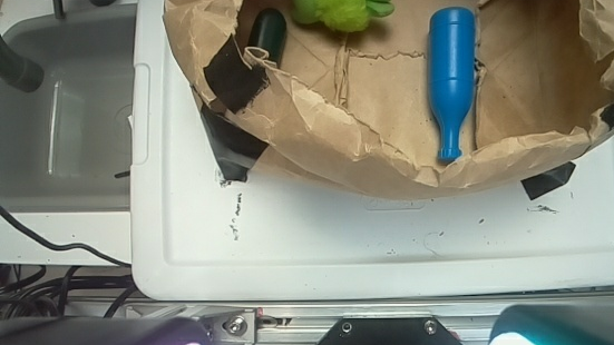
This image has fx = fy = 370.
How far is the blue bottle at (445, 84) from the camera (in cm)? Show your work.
Physical span ~ 3.3 cm
Edge pixels: (428, 84), (474, 85)
Apparent span = sqrt((474 - 428)**2 + (85 - 84)**2) = 46 px
Depth = focal length * physical span / apparent span = 370 * 3.3 / 46 = 26.5 cm
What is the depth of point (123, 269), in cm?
29.9
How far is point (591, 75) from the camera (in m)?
0.211
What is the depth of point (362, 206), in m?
0.287
